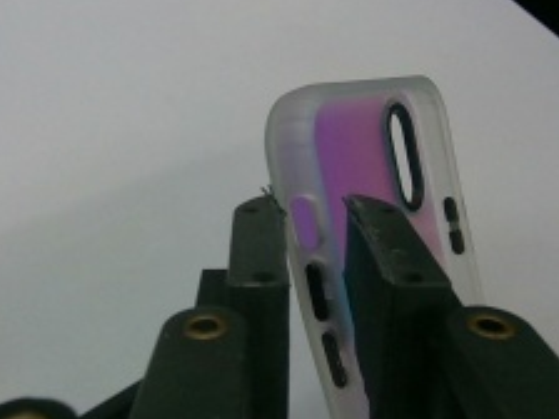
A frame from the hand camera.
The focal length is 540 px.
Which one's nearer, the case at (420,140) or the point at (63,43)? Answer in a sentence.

Of the two, the case at (420,140) and the point at (63,43), the one nearest the camera is the case at (420,140).

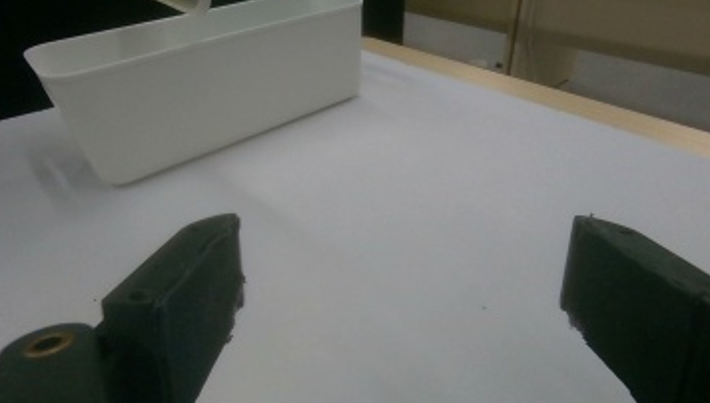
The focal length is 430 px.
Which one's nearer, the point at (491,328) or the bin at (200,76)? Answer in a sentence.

Of the two, the point at (491,328) and the bin at (200,76), the one nearest the camera is the point at (491,328).

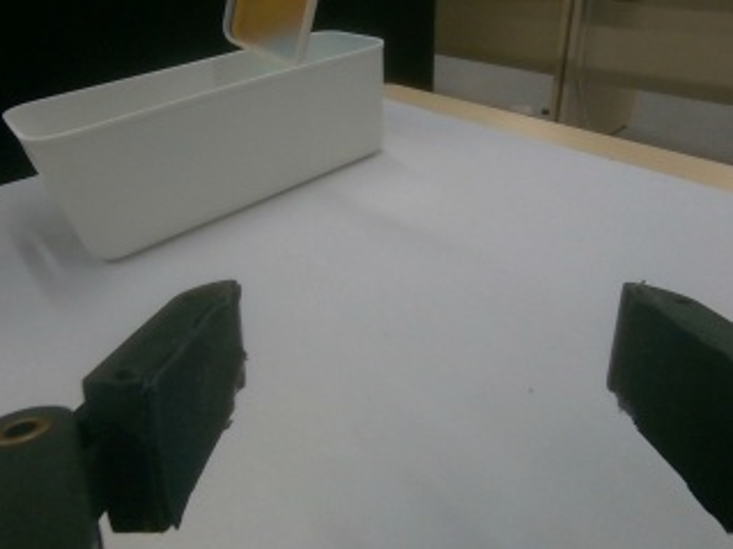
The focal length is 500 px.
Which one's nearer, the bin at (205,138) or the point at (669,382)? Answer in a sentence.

Of the two, the bin at (205,138) and the point at (669,382), the one nearest the camera is the point at (669,382).

